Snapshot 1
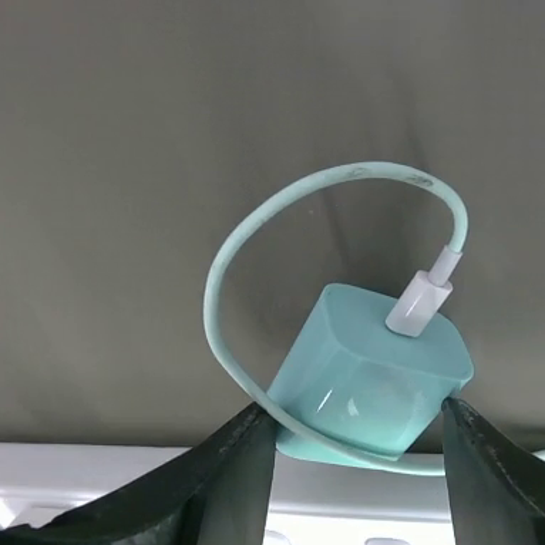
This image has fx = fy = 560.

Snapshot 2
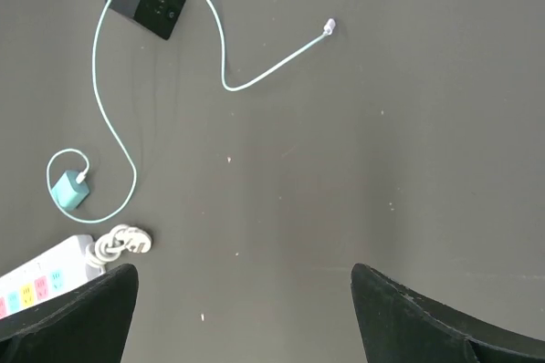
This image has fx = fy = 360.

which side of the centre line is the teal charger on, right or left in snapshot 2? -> left
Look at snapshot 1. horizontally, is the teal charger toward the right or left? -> right
